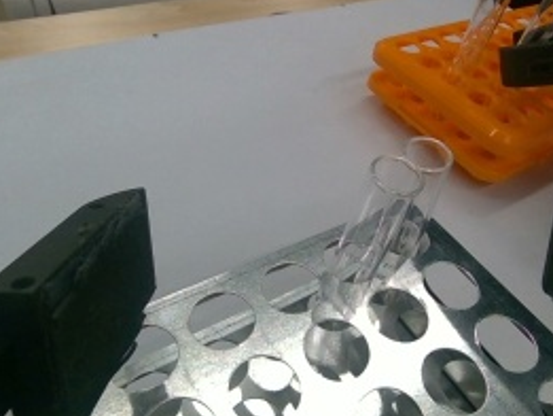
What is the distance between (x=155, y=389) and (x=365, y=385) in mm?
54

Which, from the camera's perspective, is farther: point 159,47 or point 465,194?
point 159,47

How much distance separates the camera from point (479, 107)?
10.57 inches

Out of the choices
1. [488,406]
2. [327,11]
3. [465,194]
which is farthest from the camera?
[327,11]

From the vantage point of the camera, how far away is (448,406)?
11.9cm

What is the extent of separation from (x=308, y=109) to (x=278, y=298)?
0.219m

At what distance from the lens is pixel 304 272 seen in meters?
0.148

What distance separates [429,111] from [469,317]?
19.9 cm

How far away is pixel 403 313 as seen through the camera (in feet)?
0.451

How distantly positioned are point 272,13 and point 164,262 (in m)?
0.341

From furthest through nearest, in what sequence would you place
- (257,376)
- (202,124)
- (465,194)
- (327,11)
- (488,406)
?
(327,11), (202,124), (465,194), (257,376), (488,406)

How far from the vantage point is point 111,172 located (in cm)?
26.9

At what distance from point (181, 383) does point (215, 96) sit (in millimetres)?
248

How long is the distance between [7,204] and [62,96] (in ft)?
0.326

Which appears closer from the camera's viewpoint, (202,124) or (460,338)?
(460,338)

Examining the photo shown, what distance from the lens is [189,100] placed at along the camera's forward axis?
0.324 metres

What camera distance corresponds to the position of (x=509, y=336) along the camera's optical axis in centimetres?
21.9

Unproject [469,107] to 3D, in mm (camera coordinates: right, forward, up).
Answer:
(115, 267, 60)

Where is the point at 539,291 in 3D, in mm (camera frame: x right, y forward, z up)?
(141, 239, -45)

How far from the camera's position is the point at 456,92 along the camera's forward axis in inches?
10.93

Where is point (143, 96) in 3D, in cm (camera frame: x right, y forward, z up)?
(-9.2, 32.2, 7.7)

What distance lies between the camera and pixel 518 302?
14.4 cm

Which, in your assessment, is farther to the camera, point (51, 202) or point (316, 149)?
point (316, 149)
